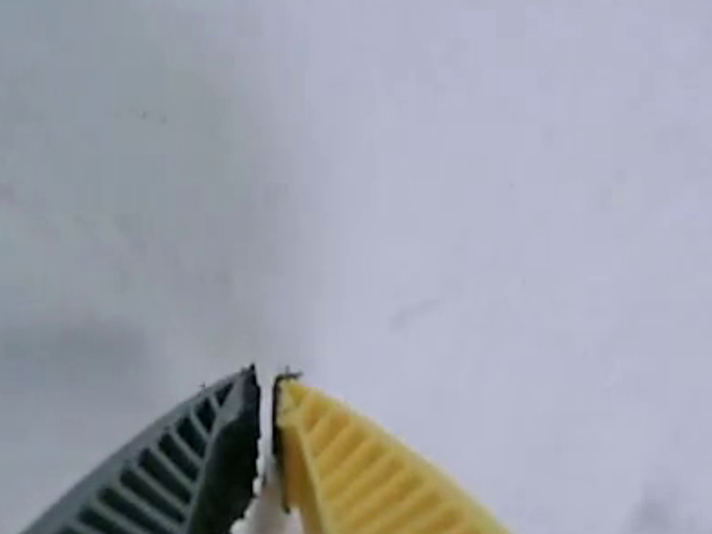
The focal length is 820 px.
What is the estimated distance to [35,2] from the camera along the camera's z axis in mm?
145

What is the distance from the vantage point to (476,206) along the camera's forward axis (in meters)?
0.158

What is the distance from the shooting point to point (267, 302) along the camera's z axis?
14.9cm

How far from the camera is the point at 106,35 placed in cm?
14.7

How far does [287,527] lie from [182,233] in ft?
0.182

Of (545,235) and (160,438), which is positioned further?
(545,235)

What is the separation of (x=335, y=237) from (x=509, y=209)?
35 mm

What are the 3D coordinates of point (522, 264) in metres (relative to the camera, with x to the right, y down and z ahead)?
(0.032, -0.001, 0.159)

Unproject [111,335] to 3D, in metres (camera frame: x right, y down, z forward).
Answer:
(-0.043, 0.012, 0.143)

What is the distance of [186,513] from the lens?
9.7 centimetres

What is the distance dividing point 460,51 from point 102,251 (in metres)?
0.078

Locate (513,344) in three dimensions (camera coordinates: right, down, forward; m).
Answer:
(0.030, 0.015, 0.158)

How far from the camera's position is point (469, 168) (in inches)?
6.25

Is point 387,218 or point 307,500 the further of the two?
point 387,218

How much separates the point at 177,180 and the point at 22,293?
3.3 cm

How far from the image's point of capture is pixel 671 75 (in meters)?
0.169

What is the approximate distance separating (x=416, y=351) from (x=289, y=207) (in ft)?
0.117

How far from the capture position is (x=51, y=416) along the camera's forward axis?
0.140 m

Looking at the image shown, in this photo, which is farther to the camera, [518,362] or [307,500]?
[518,362]

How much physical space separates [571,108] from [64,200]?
3.86 inches

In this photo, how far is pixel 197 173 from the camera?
148 mm
